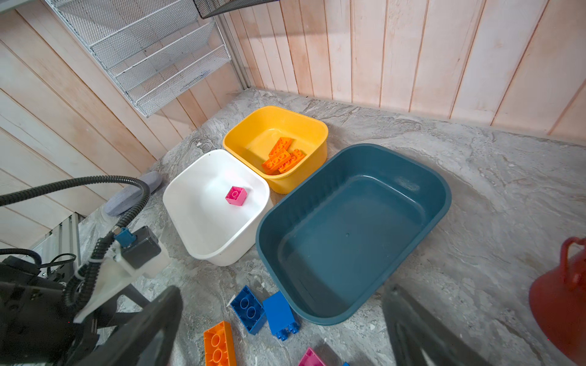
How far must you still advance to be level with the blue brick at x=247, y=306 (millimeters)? 117 mm
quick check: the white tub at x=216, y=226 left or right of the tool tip left
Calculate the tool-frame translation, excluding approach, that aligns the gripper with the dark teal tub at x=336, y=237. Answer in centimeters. 9.4 cm to the right / 13.2 cm down
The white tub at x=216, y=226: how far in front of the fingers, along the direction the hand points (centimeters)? 27.2 cm
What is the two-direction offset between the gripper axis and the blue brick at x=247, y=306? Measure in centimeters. 4.0 cm to the left / 18.6 cm down
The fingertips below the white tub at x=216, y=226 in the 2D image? yes
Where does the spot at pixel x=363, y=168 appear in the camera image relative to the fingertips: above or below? above
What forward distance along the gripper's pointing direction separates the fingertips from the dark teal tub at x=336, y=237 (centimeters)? 18.6 cm
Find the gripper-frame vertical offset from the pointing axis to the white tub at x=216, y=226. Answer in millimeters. 180 mm down
